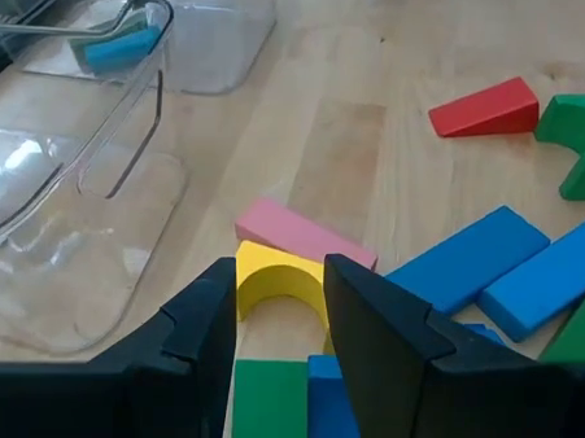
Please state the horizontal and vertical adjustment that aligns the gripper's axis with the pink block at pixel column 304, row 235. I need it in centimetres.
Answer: right 2.3 cm / down 3.2 cm
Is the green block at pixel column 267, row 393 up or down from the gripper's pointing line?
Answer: down
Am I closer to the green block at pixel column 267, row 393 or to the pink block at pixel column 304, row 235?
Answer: the green block
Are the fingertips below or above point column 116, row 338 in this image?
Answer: above
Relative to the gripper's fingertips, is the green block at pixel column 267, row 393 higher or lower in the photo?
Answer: lower
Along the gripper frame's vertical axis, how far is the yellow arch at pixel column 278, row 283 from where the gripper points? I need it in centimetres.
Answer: down 4.8 cm
